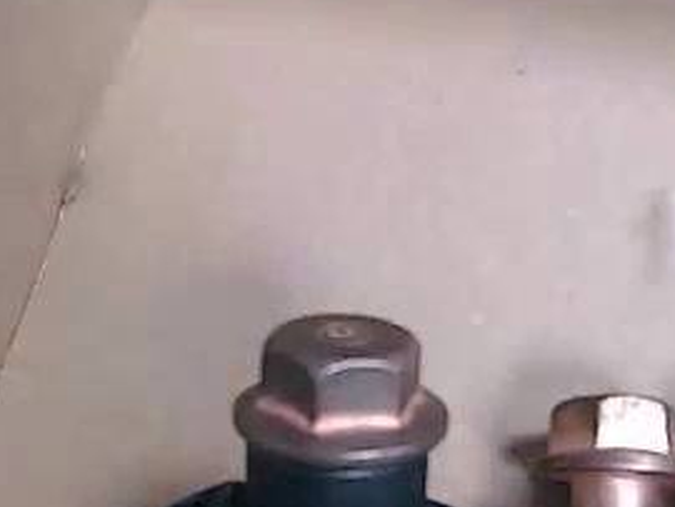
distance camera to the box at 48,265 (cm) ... 17.3
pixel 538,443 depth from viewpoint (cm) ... 14.9
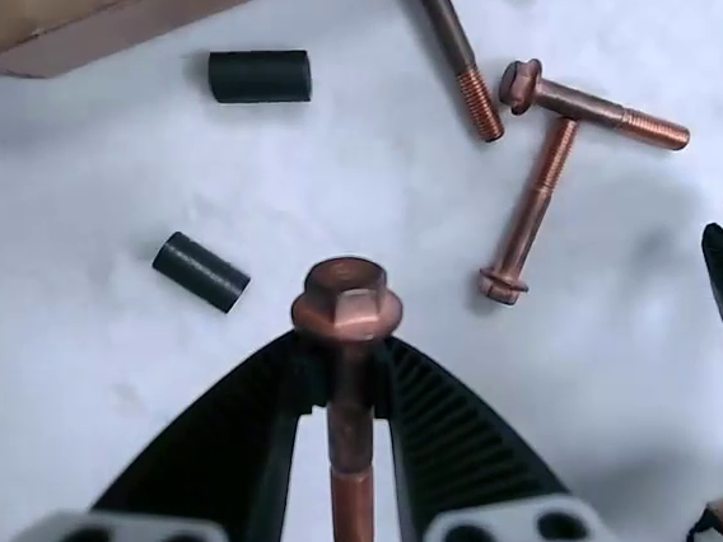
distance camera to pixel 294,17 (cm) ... 21.6
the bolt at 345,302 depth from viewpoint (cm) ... 12.0
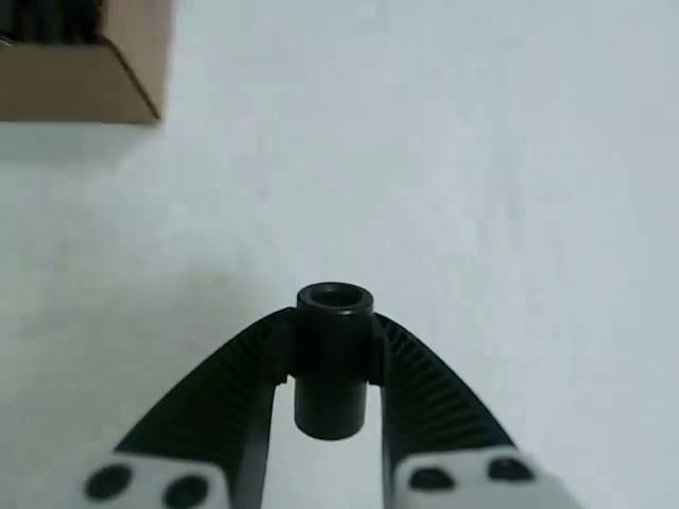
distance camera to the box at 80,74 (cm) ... 20.1
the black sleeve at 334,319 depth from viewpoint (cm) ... 12.0
